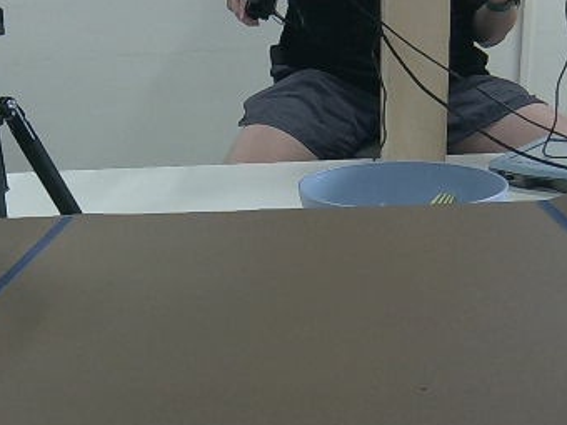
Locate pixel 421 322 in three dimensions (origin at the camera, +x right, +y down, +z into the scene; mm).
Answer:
(75, 60, 429)

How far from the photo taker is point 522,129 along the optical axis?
1446mm

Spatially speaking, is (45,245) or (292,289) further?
(45,245)

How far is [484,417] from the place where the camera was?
331mm

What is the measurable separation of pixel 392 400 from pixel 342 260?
0.19 meters

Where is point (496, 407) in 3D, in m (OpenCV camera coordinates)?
(0.091, 0.084, 0.338)

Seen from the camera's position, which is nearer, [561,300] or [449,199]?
[561,300]

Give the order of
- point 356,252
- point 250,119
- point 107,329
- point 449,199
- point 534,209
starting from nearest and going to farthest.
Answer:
1. point 107,329
2. point 356,252
3. point 534,209
4. point 449,199
5. point 250,119

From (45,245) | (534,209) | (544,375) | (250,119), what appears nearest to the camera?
(544,375)

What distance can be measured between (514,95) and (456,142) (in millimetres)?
154

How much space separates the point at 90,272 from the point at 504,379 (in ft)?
0.94

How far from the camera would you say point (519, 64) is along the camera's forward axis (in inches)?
96.93

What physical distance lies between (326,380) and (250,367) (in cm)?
3.9

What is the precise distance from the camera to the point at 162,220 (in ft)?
2.11

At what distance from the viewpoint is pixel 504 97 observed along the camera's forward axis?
1.50m

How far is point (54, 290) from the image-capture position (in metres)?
0.49

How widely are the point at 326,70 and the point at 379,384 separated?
4.071 ft

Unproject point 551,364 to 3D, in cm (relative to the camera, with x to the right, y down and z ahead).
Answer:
(12.7, 7.3, 37.7)

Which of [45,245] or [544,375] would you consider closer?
[544,375]

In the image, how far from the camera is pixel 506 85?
1.53 m

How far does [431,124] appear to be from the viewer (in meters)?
1.25

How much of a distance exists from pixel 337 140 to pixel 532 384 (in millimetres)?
1090

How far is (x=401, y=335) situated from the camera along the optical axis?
16.24 inches
